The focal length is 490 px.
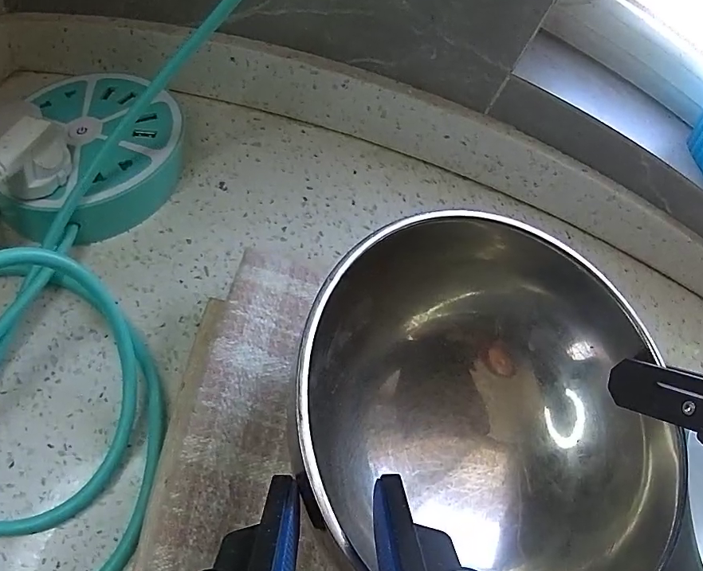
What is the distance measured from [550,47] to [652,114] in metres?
0.105

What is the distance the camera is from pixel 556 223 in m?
0.347

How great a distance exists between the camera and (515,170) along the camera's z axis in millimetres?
323

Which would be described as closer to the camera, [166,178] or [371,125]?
[166,178]

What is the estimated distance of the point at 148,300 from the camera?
0.225 meters

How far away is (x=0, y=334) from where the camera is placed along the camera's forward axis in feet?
0.573

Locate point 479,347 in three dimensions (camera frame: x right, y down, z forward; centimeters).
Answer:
(4.7, 2.2, 17.4)

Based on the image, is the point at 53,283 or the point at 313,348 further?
the point at 53,283

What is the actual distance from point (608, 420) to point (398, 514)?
116 millimetres

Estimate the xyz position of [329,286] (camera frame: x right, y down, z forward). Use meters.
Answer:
(-0.006, 0.000, 0.134)

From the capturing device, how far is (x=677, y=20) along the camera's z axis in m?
0.325

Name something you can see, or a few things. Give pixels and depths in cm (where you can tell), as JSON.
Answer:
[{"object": "checked cloth", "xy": [259, 344], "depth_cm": 18.9}, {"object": "large steel bowl", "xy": [490, 392], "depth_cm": 17.0}, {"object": "teal round power strip", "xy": [92, 161]}]

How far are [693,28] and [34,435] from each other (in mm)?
569

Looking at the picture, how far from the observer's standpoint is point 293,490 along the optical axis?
4.23 inches

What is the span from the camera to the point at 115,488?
175 mm

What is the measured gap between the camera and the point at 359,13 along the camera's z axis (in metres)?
0.263

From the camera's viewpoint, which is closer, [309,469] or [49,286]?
[309,469]

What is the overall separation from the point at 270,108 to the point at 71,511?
0.875 ft
